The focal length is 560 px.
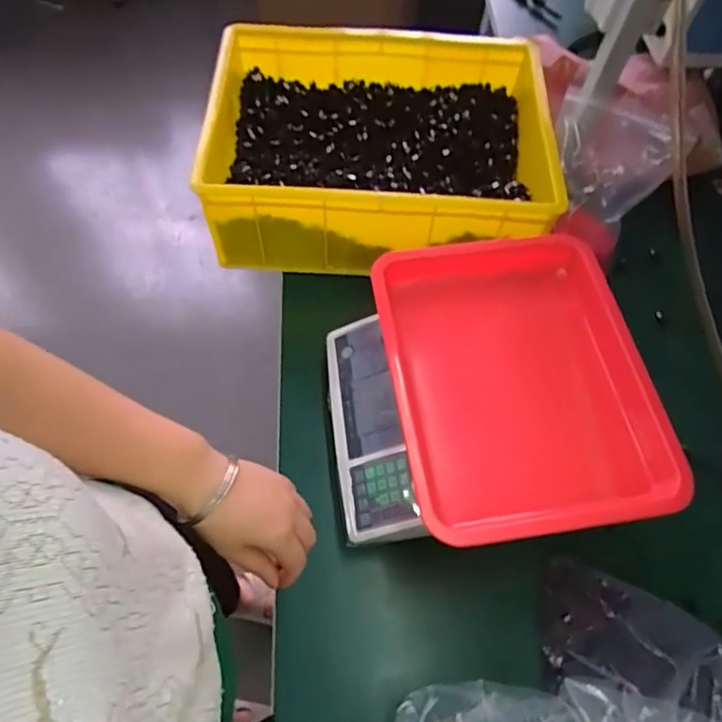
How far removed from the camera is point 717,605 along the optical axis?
64.9 centimetres

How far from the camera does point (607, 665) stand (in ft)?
1.822

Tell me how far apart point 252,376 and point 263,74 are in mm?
1308

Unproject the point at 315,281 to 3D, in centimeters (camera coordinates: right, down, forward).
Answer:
(-6.6, -11.6, 82.5)

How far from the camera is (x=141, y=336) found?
211.9 centimetres

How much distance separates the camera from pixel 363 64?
35.00 inches

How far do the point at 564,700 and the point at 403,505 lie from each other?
0.795 ft

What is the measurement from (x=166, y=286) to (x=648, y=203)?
159.9cm

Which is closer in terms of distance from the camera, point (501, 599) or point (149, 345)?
point (501, 599)

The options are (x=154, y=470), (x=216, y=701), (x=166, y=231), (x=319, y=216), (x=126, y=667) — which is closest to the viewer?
(x=126, y=667)

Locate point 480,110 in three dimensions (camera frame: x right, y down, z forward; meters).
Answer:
(0.189, -0.396, 0.891)

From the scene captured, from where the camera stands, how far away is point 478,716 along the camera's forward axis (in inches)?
22.58

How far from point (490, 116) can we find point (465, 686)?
799 mm

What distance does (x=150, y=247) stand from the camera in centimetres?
192.9

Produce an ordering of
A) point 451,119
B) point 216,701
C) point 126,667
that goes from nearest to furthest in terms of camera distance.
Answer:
point 126,667, point 216,701, point 451,119

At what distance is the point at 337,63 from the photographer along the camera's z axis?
0.891 m

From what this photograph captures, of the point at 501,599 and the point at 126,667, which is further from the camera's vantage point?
the point at 501,599

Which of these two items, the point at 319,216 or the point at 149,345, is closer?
the point at 319,216

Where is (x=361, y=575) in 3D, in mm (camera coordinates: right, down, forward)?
(0, 255, 667)

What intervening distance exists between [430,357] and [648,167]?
1.380 feet

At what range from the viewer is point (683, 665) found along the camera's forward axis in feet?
1.748

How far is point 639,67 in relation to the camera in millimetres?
1012

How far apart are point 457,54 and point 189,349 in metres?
1.518
